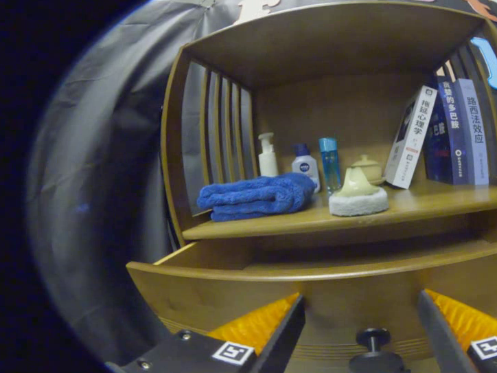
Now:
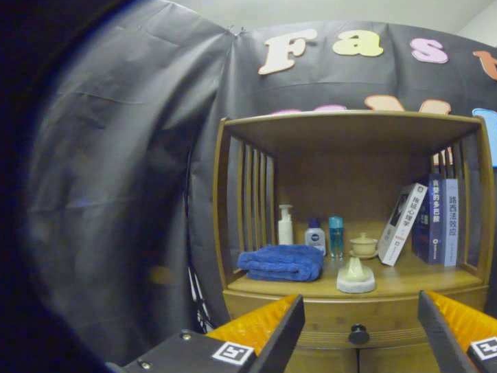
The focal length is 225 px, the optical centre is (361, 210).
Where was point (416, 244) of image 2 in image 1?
[432, 165]
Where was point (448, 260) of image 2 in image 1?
[479, 175]
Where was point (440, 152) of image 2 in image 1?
[444, 64]
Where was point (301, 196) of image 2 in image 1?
[285, 127]
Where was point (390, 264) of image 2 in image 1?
[404, 186]
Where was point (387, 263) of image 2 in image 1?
[399, 185]
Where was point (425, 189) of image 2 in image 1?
[434, 91]
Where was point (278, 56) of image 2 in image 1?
[252, 10]
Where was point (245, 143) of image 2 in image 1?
[210, 69]
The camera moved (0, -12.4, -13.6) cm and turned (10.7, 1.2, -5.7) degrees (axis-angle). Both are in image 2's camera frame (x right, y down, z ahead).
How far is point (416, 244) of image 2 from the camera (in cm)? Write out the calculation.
Match in image 1: (432, 165)
Lens distortion: too large to triangulate
Depth ≈ 68.7 cm
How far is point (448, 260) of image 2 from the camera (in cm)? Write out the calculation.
Match in image 1: (479, 175)
Lens distortion: too large to triangulate
Depth ≈ 54.5 cm
